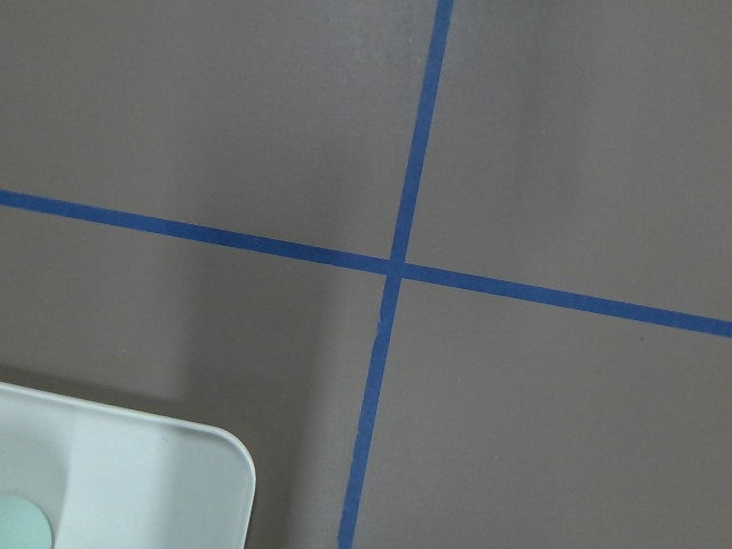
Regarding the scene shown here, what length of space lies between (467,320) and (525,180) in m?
0.100

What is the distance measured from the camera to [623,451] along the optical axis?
34.4 centimetres

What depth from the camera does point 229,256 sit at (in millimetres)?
349

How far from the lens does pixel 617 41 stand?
0.345m

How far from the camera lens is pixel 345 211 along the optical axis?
0.347 meters

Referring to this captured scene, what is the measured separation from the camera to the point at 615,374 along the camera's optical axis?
0.344 m

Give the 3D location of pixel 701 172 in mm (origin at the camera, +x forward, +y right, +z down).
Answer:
(343, 219, -66)

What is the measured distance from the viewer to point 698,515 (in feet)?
1.123

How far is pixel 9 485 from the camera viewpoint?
1.138 feet

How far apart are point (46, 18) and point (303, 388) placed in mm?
302

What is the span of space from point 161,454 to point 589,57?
0.382 m

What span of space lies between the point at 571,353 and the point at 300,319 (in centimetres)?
17.9

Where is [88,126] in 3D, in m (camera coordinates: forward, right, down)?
(0.351, -0.185, -0.097)

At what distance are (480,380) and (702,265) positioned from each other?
0.163 metres

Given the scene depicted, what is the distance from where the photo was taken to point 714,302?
13.50 inches

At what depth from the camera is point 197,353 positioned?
13.72 inches

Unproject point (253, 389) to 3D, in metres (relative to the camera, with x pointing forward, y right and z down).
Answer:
(0.348, -0.074, 0.077)

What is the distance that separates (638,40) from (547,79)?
65 mm
